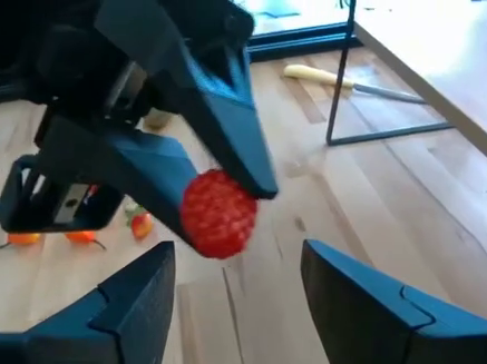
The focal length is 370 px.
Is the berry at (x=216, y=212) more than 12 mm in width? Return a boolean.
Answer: True
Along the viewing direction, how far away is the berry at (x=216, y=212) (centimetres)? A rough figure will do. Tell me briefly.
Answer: The distance between the lens and the berry at (x=216, y=212) is 10 cm.
